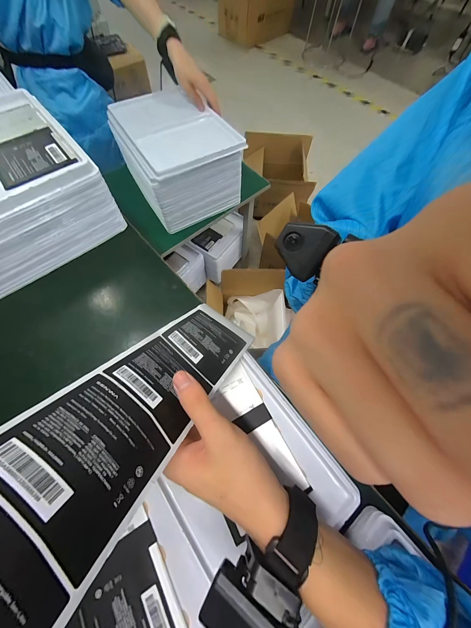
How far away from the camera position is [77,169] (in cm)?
28.6

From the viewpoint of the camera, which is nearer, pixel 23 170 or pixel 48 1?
pixel 23 170

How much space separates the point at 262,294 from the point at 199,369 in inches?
28.51

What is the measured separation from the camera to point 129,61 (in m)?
0.99

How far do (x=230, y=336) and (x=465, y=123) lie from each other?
0.868 ft

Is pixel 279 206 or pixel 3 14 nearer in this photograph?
pixel 3 14

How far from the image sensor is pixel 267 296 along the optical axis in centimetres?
95.4

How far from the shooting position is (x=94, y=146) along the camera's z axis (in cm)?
74.4

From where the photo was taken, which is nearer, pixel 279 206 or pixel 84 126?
pixel 84 126

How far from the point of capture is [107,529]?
12.5 centimetres

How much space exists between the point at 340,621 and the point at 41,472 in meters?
0.21

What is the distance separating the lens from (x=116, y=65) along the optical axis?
96.6 centimetres

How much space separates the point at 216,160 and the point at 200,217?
0.543ft

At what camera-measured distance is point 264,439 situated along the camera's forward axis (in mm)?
275

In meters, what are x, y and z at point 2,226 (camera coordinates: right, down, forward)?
(-0.288, -0.108, 0.279)

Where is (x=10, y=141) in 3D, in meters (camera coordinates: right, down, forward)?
(-0.311, -0.237, 0.305)

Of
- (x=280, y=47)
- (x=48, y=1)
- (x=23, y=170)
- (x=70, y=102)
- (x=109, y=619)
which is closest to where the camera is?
(x=109, y=619)

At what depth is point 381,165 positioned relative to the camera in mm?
223

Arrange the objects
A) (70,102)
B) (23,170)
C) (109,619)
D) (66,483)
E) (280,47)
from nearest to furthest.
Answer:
(66,483)
(109,619)
(23,170)
(70,102)
(280,47)

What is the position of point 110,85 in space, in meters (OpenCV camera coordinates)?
(-0.431, -0.781, 0.761)

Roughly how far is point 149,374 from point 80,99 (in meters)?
0.92

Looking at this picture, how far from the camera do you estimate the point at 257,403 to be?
291 mm
